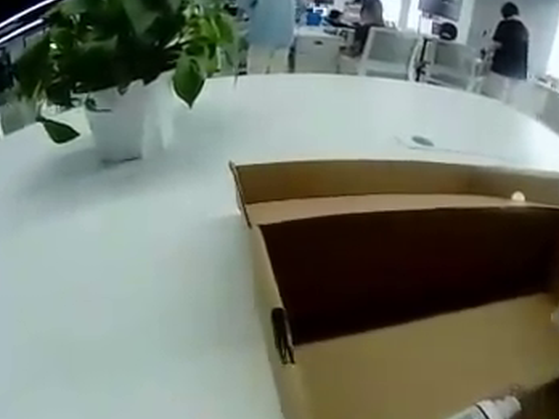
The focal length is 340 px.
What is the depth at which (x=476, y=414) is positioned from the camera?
0.143 m

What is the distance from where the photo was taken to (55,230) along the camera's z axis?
0.360m

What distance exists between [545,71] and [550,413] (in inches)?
209.20

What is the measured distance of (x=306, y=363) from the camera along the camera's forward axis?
20.9cm

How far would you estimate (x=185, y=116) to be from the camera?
2.191ft

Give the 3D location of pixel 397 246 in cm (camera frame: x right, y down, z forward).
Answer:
(8.0, 2.4, 22.0)

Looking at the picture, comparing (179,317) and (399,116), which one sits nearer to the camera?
(179,317)

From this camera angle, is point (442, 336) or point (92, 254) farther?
point (92, 254)

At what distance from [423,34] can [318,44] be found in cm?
96.6

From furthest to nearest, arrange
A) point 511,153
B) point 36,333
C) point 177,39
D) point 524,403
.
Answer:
point 511,153
point 177,39
point 36,333
point 524,403

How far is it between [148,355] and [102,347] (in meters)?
0.044

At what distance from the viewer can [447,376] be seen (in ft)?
0.634

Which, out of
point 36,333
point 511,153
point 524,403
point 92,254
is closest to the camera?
point 524,403

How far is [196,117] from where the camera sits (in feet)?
2.143

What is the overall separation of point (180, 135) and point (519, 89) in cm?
373.9

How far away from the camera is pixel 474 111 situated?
837mm

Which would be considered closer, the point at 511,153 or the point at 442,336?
the point at 442,336

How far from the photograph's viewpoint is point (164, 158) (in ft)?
1.633

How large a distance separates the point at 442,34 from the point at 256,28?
1.678 m

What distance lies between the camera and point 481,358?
203 mm

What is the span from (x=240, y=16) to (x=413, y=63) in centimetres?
144.9

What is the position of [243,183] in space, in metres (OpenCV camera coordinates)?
(-0.036, -0.026, 0.337)

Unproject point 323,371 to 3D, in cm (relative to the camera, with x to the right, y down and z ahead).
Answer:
(2.8, 10.6, 20.4)
